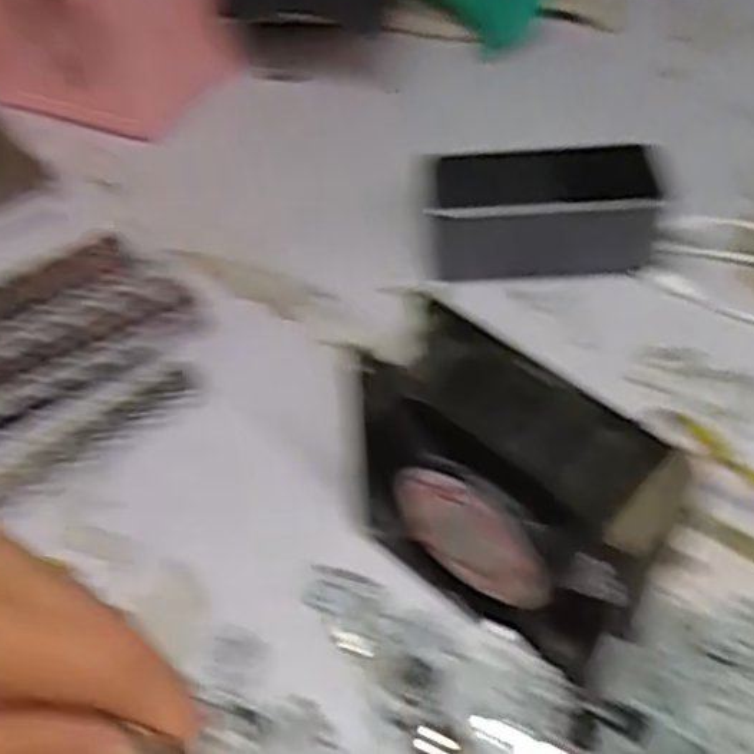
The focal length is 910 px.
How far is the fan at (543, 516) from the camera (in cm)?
33.0
